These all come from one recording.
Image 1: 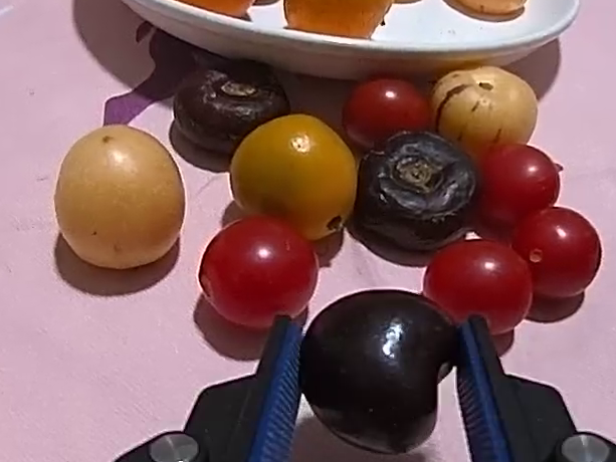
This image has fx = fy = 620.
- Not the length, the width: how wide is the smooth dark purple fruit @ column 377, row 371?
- 2.7cm
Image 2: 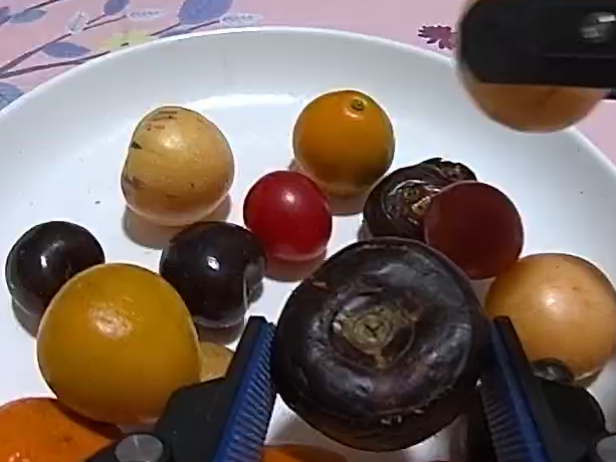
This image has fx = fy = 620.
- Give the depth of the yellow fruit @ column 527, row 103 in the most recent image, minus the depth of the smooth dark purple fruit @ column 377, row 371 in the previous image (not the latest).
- 2.1cm
